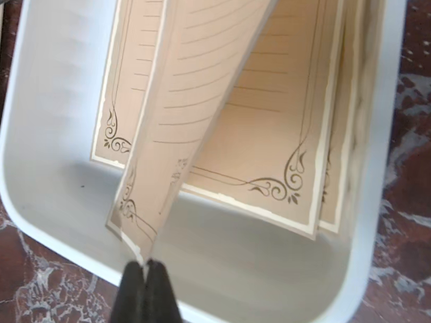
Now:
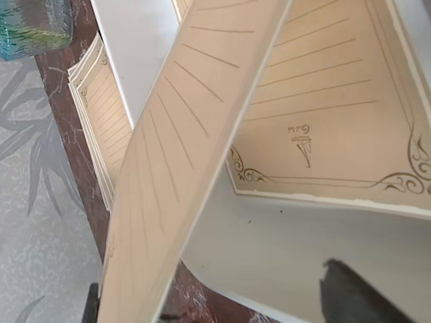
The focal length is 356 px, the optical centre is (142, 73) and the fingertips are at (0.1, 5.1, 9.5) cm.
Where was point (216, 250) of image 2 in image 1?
[33, 198]
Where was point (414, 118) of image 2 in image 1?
[308, 135]
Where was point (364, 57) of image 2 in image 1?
[289, 72]
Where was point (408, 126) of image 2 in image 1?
[298, 140]
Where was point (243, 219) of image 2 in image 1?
[76, 182]
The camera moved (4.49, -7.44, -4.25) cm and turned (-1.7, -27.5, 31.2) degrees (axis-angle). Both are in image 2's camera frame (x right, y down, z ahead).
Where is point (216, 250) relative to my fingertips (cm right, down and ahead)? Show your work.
In image 1: (33, 198)
Lens distortion: small
With the camera's turn undone = (33, 198) rotated by (1.7, 27.5, -31.2) degrees = (278, 180)
Parallax in y = 180 − 250 = -70 px
Pixels from centre = 180 − 73 = 107 px
Depth = (focal length × move down − pixels from centre × move ahead) / parallax = (356 × (-7.44) − 107 × (-4.25)) / (-70) = (-2648.64 − (-454.75)) / (-70) = -2193.89 / (-70) = 31.3 cm
Right of the camera ≈ 6.5 cm
Down from the camera ≈ 14.6 cm
Offset = (right, down, depth) − fingertips = (6.5, 14.6, 31.3) − (0.1, 5.1, 9.5) = (6.4, 9.5, 21.8) cm
If I closed now, would that point be between the fingertips? no
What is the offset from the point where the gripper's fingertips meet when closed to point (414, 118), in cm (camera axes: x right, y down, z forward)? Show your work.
In image 1: (308, 135)
Lens distortion: small
With the camera's turn undone = (308, 135) rotated by (1.7, 27.5, -31.2) degrees = (607, -51)
Parallax in x = 607 − 414 = 193 px
Pixels from centre = 607 − 142 = 465 px
Depth = (focal length × move right − pixels from centre × move ahead) / parallax = (356 × 4.49 − 465 × (-4.25)) / 193 = (1598.44 − (-1976.25)) / 193 = 3574.69 / 193 = 18.5 cm
Right of the camera ≈ 14.2 cm
Down from the camera ≈ 2.2 cm
Offset = (right, down, depth) − fingertips = (14.2, 2.2, 18.5) − (0.1, 5.1, 9.5) = (14.1, -2.9, 9.0) cm
If I closed now, would that point be between the fingertips? no
